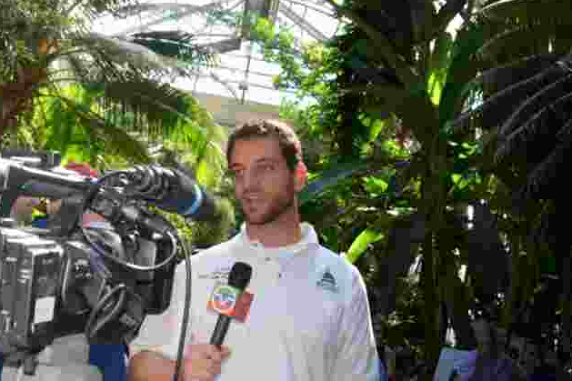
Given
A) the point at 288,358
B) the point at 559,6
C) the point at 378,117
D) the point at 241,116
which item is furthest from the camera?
the point at 241,116

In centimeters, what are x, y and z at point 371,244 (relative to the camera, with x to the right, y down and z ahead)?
(111, 70, 1209)

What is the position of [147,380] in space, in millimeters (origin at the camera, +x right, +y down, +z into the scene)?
(-421, 579, 2822)

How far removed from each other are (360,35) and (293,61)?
7.71 meters

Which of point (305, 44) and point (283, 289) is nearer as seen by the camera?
point (283, 289)

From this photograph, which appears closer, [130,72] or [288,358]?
[288,358]

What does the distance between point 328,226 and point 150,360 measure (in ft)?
27.4

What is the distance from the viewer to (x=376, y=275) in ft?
30.3

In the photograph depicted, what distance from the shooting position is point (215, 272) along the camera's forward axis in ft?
9.87

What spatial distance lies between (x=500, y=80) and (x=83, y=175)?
5.45 m

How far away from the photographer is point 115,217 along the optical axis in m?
2.16

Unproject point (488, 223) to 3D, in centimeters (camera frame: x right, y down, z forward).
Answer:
(198, 32, 908)

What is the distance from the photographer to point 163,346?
9.48ft

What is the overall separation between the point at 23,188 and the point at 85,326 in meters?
0.33

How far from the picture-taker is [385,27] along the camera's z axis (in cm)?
1054

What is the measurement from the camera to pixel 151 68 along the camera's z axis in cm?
1191

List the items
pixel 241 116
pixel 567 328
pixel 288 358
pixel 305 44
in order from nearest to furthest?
pixel 288 358 → pixel 567 328 → pixel 305 44 → pixel 241 116

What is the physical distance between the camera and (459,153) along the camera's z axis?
940 cm

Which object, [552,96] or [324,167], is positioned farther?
[324,167]

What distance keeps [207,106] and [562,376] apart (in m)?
23.3

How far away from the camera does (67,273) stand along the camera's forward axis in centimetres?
192

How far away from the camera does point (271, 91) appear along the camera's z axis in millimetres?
31249

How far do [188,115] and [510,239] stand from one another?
4.74 meters
